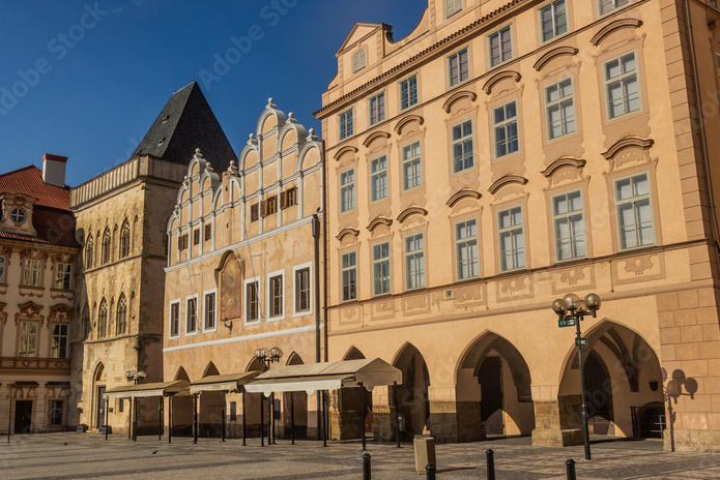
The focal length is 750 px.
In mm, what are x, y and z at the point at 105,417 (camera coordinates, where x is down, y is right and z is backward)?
(10724, -15384, -44349)

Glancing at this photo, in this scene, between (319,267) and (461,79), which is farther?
(319,267)

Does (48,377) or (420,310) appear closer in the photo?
(420,310)

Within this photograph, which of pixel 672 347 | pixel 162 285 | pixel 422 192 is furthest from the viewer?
pixel 162 285

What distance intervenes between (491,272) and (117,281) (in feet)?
95.2

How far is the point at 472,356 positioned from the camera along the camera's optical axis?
78.5ft

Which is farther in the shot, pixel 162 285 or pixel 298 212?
pixel 162 285

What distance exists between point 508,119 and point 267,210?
45.8 ft

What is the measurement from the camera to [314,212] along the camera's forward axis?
3109 cm

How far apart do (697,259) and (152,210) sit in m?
32.7

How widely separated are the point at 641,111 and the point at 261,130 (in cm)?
1957

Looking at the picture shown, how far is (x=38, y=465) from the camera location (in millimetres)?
20846

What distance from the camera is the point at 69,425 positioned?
48.3 metres

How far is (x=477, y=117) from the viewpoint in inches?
966

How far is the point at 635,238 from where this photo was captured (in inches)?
771

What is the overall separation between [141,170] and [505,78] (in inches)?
1061

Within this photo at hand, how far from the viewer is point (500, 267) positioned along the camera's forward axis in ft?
75.3

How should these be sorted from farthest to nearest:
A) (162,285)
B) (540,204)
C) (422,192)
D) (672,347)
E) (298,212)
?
1. (162,285)
2. (298,212)
3. (422,192)
4. (540,204)
5. (672,347)

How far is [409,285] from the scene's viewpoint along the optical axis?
2609 centimetres

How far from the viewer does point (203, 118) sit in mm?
50489

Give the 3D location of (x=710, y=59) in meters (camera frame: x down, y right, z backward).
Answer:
(-4.77, 9.21, -20.23)

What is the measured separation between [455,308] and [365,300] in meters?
4.64

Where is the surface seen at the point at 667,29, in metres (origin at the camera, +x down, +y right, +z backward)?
(-5.39, 7.84, -19.54)
